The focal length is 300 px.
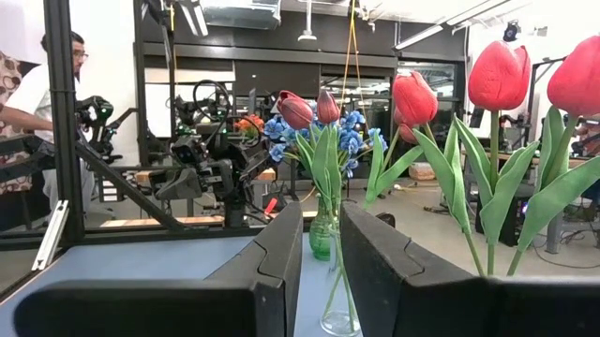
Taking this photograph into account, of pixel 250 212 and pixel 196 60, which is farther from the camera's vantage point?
pixel 196 60

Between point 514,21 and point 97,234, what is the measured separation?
17.452ft

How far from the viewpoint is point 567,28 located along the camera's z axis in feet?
12.372

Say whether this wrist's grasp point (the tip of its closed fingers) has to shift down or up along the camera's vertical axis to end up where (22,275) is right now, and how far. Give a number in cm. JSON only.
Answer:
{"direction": "down", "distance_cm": 18.4}

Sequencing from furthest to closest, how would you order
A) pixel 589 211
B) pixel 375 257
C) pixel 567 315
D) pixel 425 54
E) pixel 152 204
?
pixel 425 54, pixel 589 211, pixel 152 204, pixel 375 257, pixel 567 315

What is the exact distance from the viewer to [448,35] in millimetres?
4727

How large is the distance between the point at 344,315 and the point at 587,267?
298.9 centimetres

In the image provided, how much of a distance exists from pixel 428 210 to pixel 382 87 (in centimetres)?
204.0

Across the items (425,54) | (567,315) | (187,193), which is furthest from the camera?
(425,54)

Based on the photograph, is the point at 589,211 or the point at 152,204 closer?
the point at 152,204

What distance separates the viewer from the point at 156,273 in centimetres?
55.8

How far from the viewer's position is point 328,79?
4.511 meters

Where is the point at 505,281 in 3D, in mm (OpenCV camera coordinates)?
(24, 14, 35)

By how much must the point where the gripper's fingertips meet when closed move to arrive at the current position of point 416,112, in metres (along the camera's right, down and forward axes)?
(0.097, -0.067, 0.168)

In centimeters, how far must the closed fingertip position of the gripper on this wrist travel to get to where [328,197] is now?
26.7

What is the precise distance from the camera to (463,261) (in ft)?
8.138

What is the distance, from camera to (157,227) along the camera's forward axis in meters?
0.793

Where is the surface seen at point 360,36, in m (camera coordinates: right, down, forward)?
(0.913, -1.914, 4.508)

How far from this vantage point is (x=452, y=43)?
476.1 cm

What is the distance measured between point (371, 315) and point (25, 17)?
165.72 inches

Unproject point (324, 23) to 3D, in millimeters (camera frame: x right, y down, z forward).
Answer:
(368, -2025, 4328)

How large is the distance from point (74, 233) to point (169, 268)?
0.283 m

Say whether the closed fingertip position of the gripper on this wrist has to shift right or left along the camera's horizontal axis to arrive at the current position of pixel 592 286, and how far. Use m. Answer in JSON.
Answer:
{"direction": "right", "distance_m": 0.024}

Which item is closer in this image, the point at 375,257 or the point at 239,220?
the point at 375,257

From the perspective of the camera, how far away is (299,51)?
4.327 meters

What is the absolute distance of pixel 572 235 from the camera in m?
2.995

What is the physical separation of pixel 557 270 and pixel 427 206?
1828 millimetres
